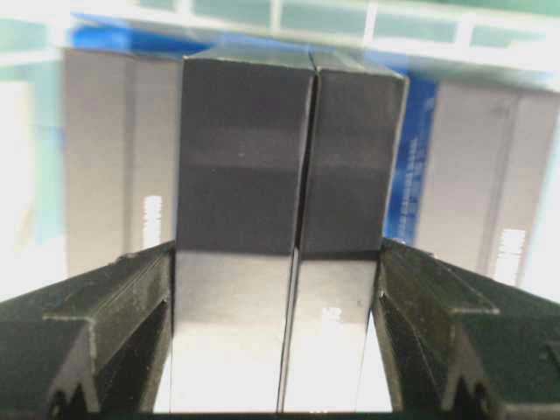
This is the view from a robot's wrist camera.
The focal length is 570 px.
From the camera, how far is the box @ (x=289, y=174)?
A: 7.5 centimetres
B: 13.4 centimetres
B: 13.4 centimetres

Please tell me whether the spot at (x=349, y=334) or the spot at (x=17, y=139) is farther from the camera.
A: the spot at (x=17, y=139)
B: the spot at (x=349, y=334)
A: the spot at (x=17, y=139)

Say how far the box @ (x=289, y=174) is from the spot at (x=36, y=100).
A: 19.3 centimetres
B: 10.3 centimetres
A: 19.3 centimetres

Compared with the spot at (x=493, y=230), is the spot at (x=36, y=100) farther from the camera?
A: No
B: Yes
B: Yes

Determine whether the spot at (x=454, y=191) or the spot at (x=274, y=379) is closer to the camera.
A: the spot at (x=454, y=191)
B: the spot at (x=274, y=379)
B: the spot at (x=274, y=379)

I'd like the distance from the camera to the spot at (x=114, y=112).
A: 116.7 centimetres
B: 24.2 centimetres
C: 11.0 centimetres
D: 53.1 centimetres
B: 24.2 centimetres

How long would a straight line from the spot at (x=114, y=112) to the spot at (x=454, y=191) be?
A: 14.7 centimetres
B: 112.9 centimetres
C: 29.0 centimetres
D: 57.2 centimetres
A: 14.7 centimetres

